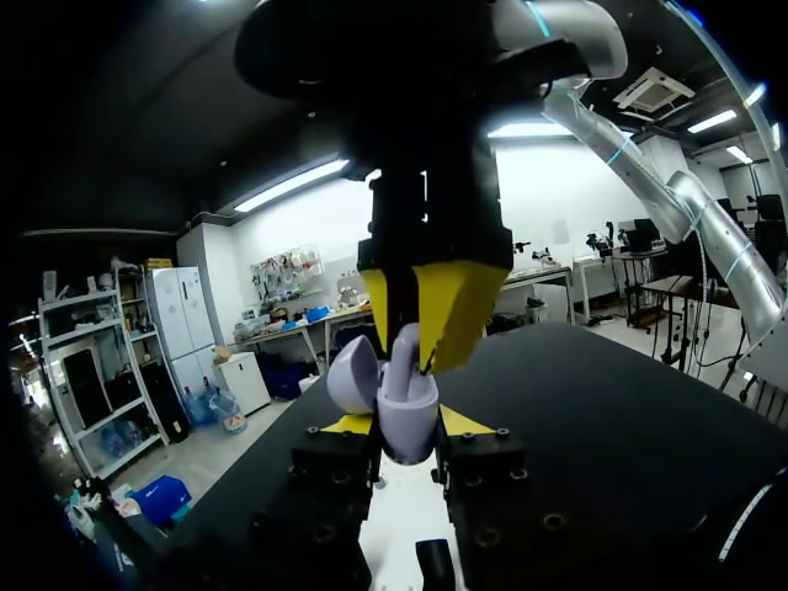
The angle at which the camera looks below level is 3°.
